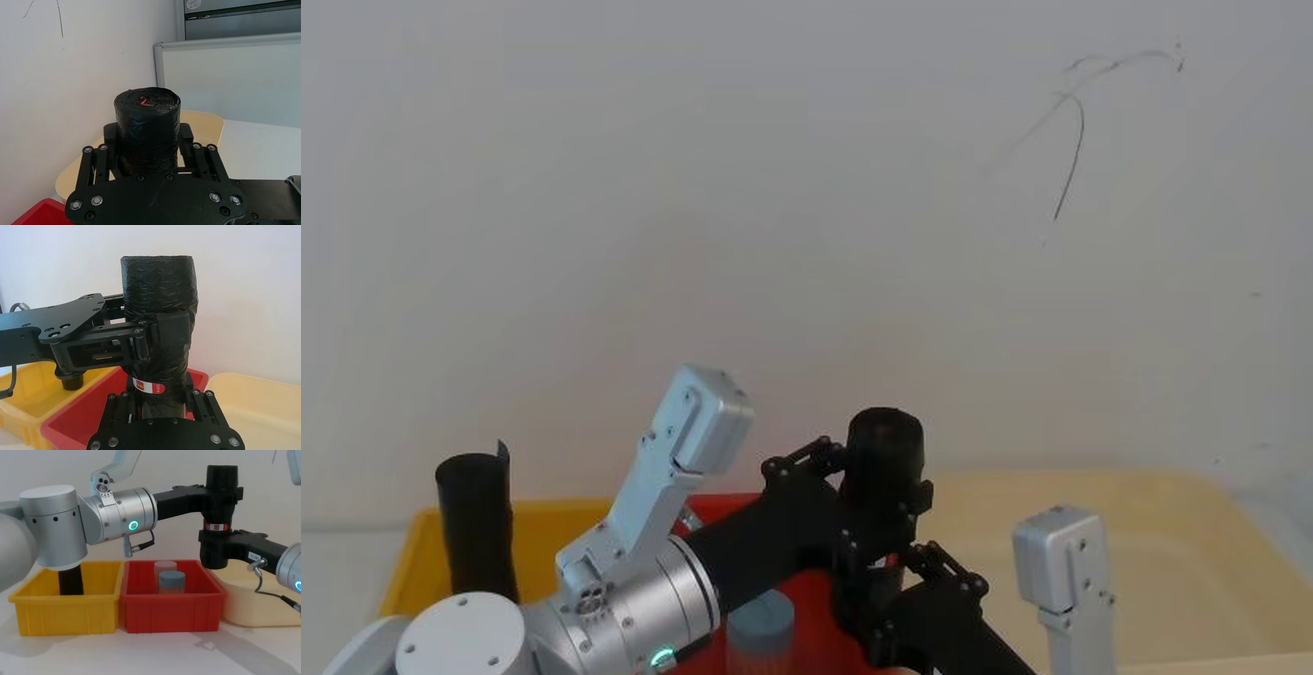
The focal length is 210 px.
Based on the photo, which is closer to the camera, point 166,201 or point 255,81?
point 166,201

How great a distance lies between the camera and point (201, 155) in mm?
151

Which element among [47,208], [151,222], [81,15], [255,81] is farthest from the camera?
[255,81]

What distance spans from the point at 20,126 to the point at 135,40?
40.8 centimetres

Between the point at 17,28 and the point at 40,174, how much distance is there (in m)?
0.265

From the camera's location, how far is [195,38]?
0.928m

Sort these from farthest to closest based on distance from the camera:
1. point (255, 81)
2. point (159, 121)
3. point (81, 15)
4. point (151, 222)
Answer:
point (255, 81)
point (81, 15)
point (159, 121)
point (151, 222)

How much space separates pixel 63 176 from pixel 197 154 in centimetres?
31.7

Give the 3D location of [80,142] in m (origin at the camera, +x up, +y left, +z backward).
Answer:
(-0.070, 0.165, -0.483)

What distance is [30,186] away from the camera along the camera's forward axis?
1.231 feet

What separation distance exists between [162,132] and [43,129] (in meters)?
0.325

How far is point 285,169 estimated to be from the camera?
18.65 inches

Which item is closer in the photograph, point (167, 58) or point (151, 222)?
point (151, 222)

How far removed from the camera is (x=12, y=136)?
0.335 metres

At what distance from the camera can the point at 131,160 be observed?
152 mm

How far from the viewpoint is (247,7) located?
0.812m

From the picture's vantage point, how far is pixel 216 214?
9.8 cm

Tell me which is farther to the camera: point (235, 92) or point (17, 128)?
point (235, 92)

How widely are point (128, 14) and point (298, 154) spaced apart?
0.581 m

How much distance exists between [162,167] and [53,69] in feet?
1.079

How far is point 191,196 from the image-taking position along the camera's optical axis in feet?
0.352

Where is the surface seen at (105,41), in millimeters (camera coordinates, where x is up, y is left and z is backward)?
(175, 110, -501)

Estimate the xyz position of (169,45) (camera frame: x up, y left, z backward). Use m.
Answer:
(0.234, -0.066, -0.713)
